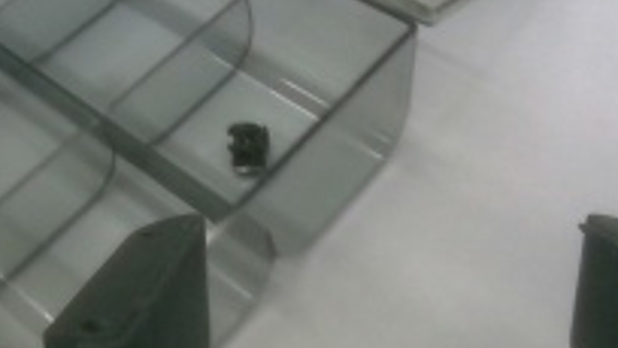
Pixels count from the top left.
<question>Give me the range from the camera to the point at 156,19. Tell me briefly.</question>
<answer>About 23.7 centimeters from the camera.</answer>
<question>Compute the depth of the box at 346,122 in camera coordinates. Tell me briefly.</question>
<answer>16.2 centimeters.</answer>
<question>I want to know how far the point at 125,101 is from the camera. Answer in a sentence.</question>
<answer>Its depth is about 18.6 centimeters.</answer>
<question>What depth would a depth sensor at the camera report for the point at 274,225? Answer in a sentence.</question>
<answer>I'd estimate 16.5 centimeters.</answer>
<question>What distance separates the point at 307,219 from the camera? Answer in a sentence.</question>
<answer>It's about 18.4 centimeters away.</answer>
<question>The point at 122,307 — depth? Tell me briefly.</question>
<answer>7.2 centimeters or so.</answer>
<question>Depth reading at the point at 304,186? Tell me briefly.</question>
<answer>Somewhere near 16.5 centimeters.</answer>
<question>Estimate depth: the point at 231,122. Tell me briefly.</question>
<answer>20.9 centimeters or so.</answer>
